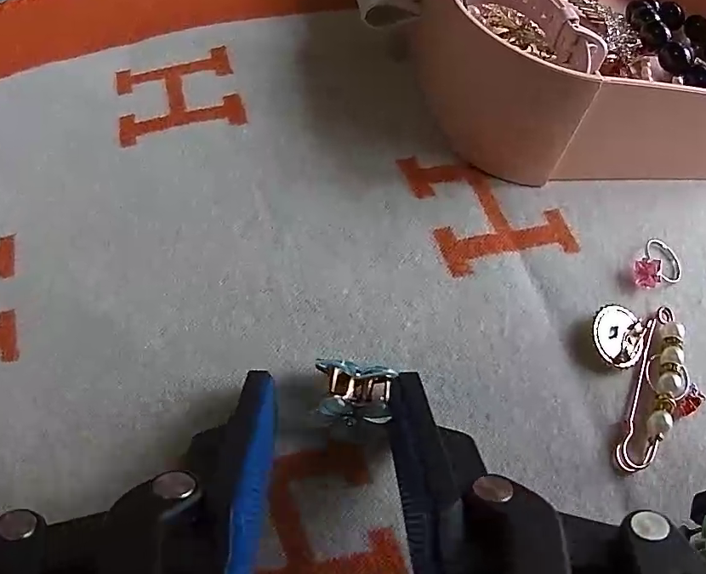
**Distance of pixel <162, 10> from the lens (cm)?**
About 19.6 cm.

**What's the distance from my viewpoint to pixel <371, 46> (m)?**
That's 0.189 m.

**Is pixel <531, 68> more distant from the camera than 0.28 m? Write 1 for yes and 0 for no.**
0

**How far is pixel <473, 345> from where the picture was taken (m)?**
0.138 m, roughly.

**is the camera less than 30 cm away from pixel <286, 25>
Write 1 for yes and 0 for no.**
1

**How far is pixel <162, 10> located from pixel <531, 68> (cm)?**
About 16.2 cm, straight-line.

